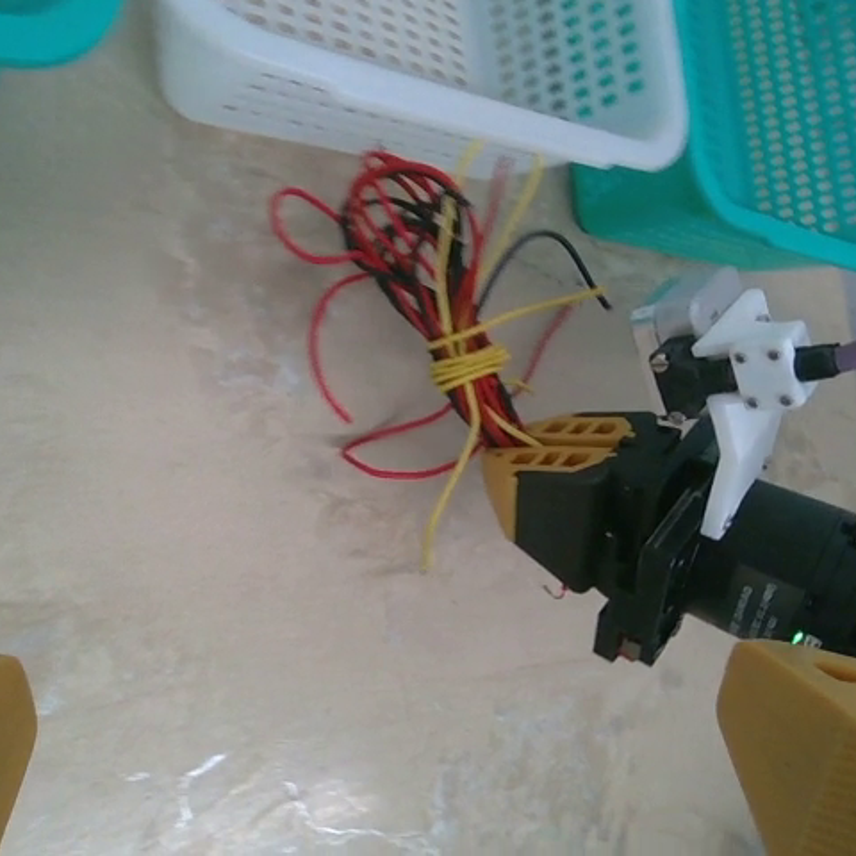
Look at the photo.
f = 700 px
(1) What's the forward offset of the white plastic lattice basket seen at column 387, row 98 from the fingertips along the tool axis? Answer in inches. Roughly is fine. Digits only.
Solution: 8
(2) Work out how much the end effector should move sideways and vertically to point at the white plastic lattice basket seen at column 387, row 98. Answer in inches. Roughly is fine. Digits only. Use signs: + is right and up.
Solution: [0, 3]
